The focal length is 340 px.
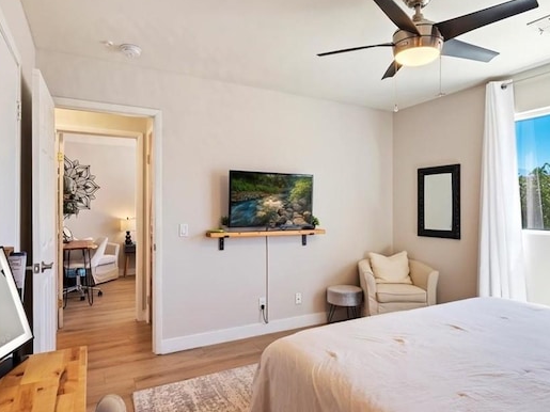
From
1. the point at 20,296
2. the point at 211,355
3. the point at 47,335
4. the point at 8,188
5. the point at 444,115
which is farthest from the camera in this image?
the point at 444,115

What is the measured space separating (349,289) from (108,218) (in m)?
5.45

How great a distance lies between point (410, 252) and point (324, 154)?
1643 mm

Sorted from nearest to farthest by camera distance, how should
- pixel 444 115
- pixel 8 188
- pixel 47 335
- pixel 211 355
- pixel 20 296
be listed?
1. pixel 20 296
2. pixel 8 188
3. pixel 47 335
4. pixel 211 355
5. pixel 444 115

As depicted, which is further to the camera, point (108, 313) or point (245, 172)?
point (108, 313)

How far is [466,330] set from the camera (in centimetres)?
188

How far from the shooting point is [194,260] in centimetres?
335

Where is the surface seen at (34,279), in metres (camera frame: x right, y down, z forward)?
(-1.42, 0.43, 2.04)

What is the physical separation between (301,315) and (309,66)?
8.61 feet

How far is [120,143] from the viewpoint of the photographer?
722 centimetres

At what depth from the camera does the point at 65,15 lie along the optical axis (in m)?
2.32

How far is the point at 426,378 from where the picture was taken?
132 cm

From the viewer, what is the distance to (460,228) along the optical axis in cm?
369

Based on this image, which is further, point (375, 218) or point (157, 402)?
point (375, 218)

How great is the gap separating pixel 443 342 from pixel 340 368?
25.5 inches

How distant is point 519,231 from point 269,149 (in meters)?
2.54

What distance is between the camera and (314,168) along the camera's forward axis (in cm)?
402

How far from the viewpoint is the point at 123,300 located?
5213mm

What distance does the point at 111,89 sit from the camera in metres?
3.04

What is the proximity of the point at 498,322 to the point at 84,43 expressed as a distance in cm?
346

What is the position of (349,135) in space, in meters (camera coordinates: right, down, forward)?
(0.93, -0.88, 4.27)

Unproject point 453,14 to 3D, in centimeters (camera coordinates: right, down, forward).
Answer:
(117, -125, 226)

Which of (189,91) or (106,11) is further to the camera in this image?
(189,91)
